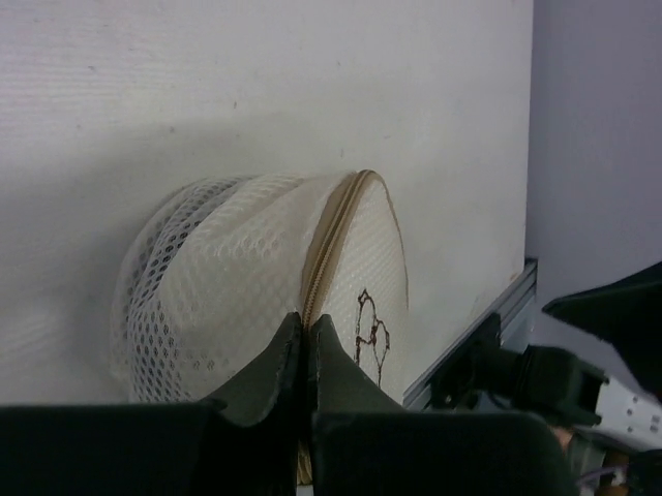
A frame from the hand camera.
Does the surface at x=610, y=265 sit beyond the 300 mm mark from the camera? yes
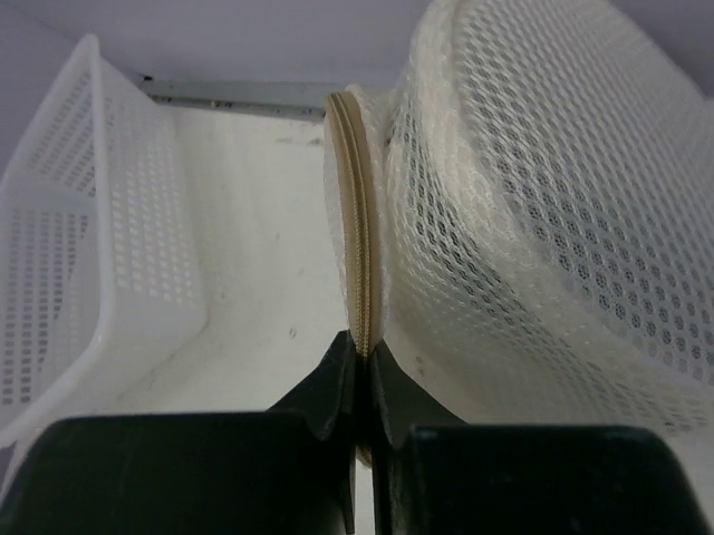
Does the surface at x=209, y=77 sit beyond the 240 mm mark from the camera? yes
